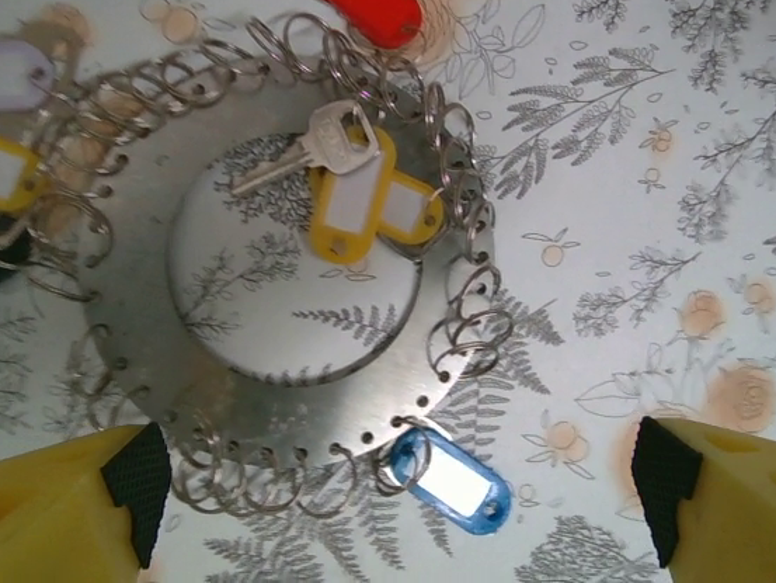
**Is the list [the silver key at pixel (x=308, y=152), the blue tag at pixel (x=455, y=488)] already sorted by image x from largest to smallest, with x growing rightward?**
no

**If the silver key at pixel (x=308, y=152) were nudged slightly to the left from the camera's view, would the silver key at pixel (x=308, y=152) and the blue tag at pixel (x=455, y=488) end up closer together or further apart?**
further apart

